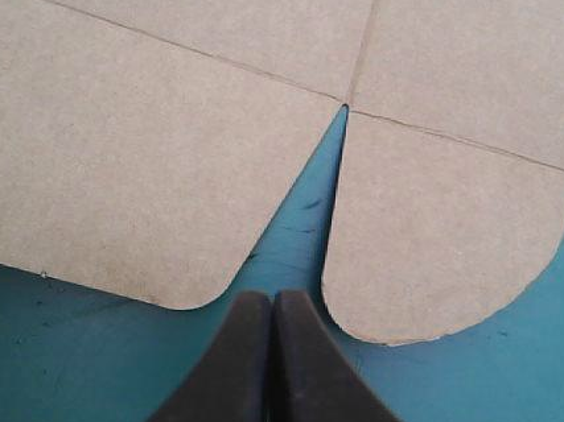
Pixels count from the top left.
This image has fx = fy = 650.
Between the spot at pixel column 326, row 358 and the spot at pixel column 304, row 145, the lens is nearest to the spot at pixel column 326, row 358.
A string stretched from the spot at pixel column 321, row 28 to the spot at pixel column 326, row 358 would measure 19.8 centimetres.
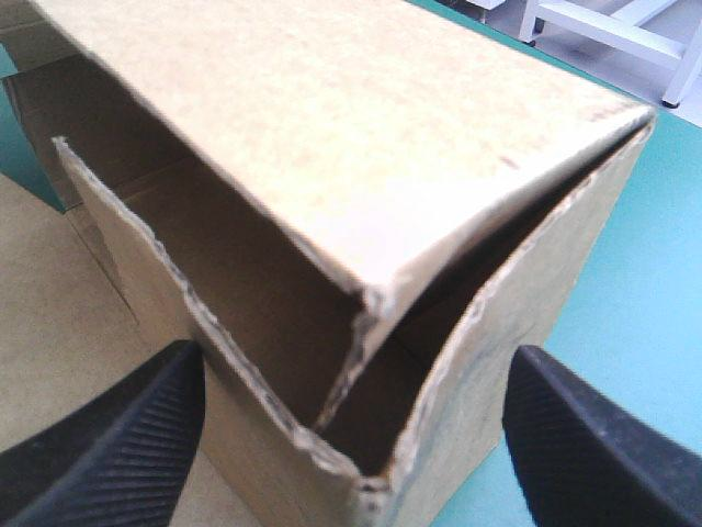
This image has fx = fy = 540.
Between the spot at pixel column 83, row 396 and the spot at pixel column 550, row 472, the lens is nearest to the spot at pixel column 550, row 472.
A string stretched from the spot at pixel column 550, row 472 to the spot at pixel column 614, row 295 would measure 25.0 centimetres.
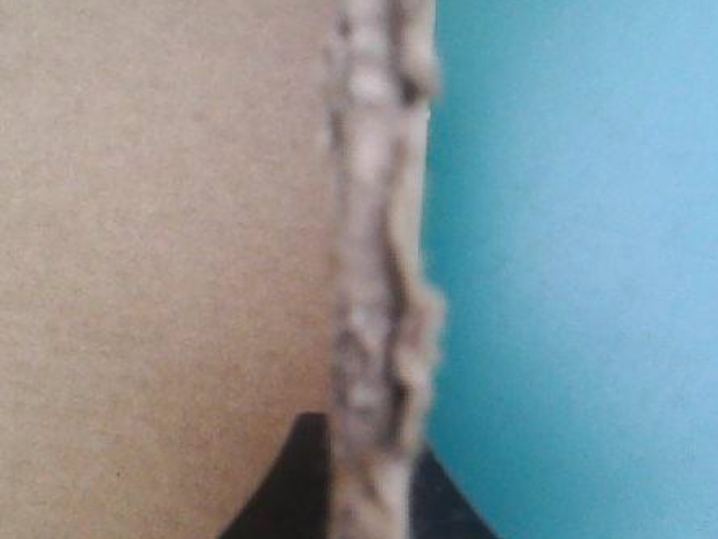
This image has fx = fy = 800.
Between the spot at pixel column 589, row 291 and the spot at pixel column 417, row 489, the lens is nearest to the spot at pixel column 417, row 489.
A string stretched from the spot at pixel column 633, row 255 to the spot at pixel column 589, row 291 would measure 1.5 centimetres.
